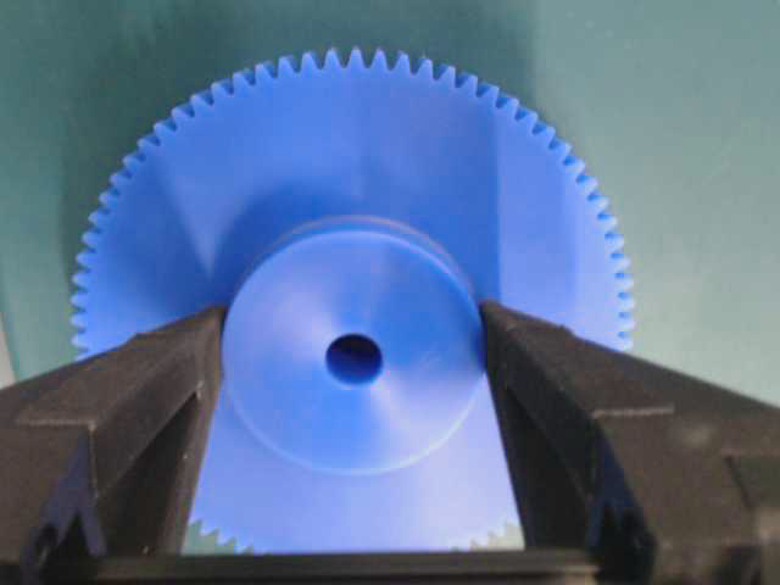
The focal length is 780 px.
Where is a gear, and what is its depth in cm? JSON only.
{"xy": [350, 201], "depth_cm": 16.3}
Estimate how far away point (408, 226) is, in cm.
16.5
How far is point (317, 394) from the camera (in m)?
0.17
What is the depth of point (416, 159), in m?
0.16
